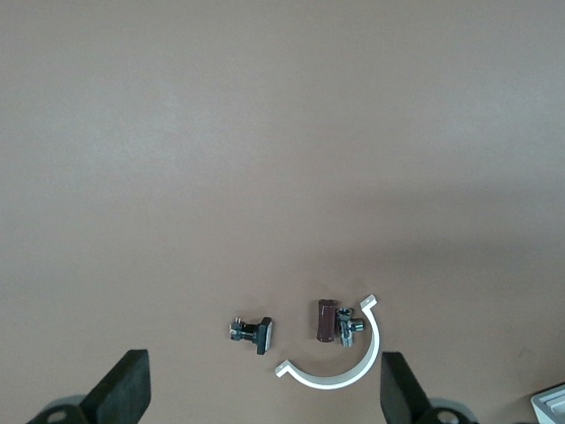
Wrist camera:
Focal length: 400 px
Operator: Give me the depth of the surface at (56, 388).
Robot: 65.5 centimetres
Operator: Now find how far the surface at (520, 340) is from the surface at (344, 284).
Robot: 30.8 centimetres
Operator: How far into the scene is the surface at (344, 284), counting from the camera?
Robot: 62.1 centimetres
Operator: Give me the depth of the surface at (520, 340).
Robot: 62.8 centimetres
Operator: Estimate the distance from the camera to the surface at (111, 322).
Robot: 63.7 centimetres
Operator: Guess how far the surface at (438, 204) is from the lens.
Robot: 60.1 centimetres
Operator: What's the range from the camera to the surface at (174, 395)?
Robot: 65.2 centimetres
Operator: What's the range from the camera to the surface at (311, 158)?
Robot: 59.5 centimetres
